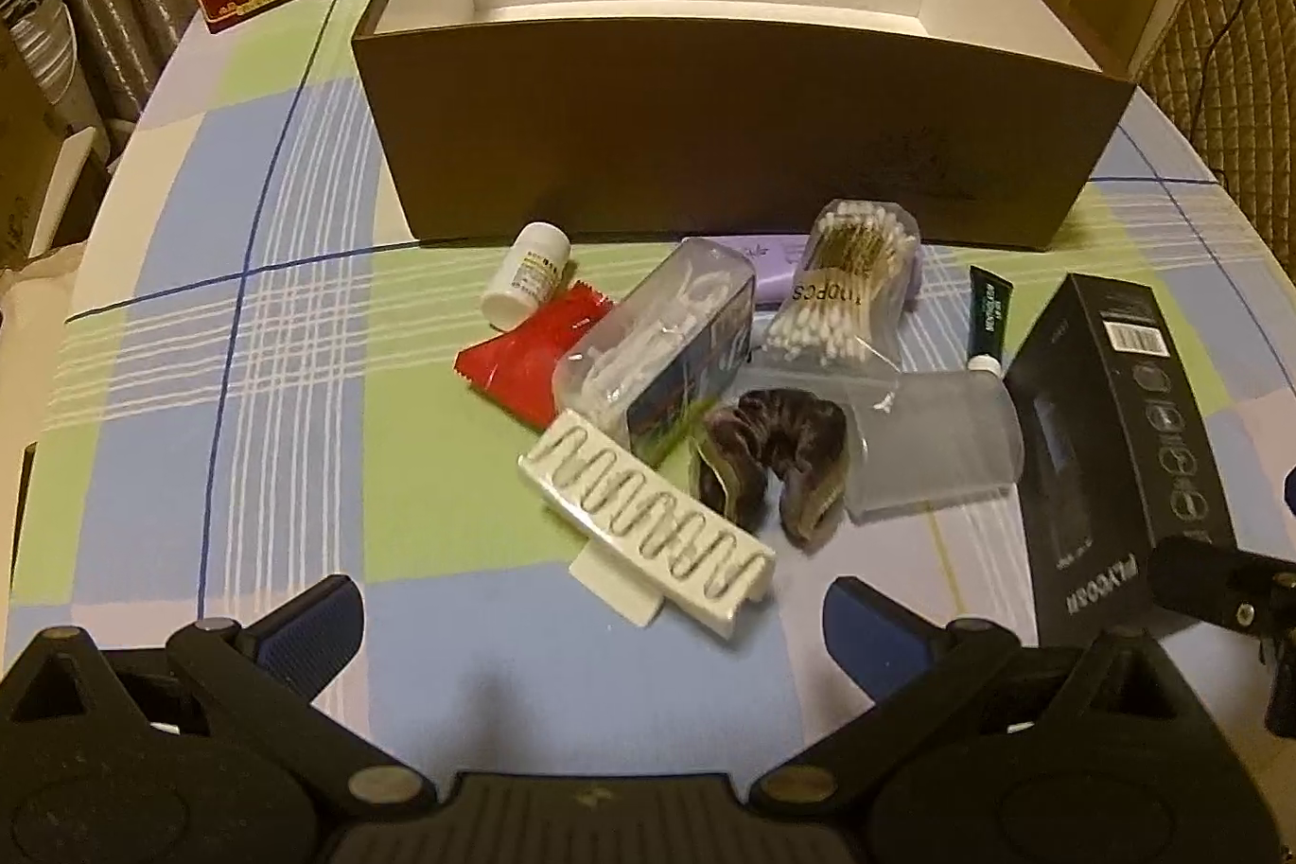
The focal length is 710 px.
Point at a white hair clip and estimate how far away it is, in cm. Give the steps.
Position in the image: (651, 535)
Endpoints: (535, 445), (758, 602)
Span in pixels = sqrt((758 - 535)**2 + (602 - 445)**2) = 273 px
True span ~ 8.5 cm
Depth = focal length * true span / span in pixels = 710 * 8.5 / 273 = 22.1 cm
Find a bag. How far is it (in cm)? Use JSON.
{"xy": [849, 289], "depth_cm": 25.8}
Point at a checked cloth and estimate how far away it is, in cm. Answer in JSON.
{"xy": [247, 397], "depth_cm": 29.5}
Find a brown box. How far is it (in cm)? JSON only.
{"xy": [731, 123], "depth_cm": 26.9}
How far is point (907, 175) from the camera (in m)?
0.287
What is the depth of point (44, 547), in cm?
25.6
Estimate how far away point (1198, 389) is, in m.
0.273
